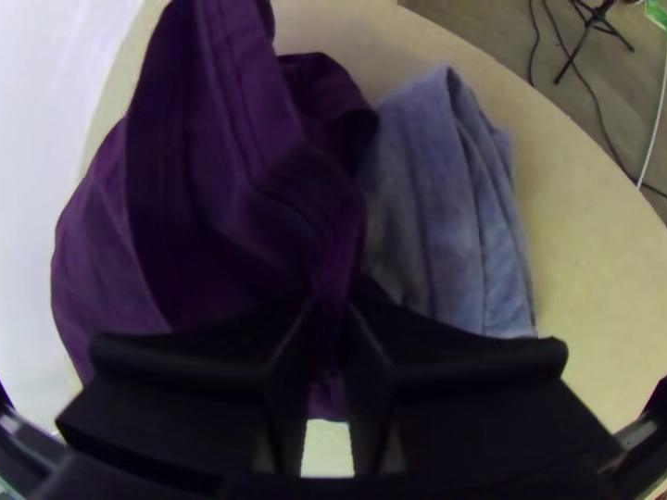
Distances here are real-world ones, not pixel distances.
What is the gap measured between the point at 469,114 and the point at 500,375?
0.084 meters

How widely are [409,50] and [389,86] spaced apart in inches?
0.87

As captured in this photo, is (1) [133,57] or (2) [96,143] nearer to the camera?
(1) [133,57]

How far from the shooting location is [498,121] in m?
0.125

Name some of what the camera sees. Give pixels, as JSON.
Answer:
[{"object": "blue-grey cloth", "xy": [443, 205]}, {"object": "shirt", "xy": [209, 205]}]

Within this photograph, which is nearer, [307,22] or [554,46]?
[307,22]

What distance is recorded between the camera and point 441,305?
106mm

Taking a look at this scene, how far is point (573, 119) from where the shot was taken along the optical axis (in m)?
0.759

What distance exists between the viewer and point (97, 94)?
24.5 centimetres

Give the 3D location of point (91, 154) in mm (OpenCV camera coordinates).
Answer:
(-242, -87, 238)

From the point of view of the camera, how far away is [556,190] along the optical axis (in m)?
0.123

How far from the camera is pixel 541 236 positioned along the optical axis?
5.13 inches

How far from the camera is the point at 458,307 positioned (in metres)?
0.104

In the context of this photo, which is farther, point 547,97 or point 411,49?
point 547,97

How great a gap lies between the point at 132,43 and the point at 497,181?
294mm

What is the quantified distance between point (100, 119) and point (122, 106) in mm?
45

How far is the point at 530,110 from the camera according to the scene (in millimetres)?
118

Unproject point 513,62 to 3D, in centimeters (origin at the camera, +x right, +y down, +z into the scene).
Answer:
(59.9, -59.4, 78.5)
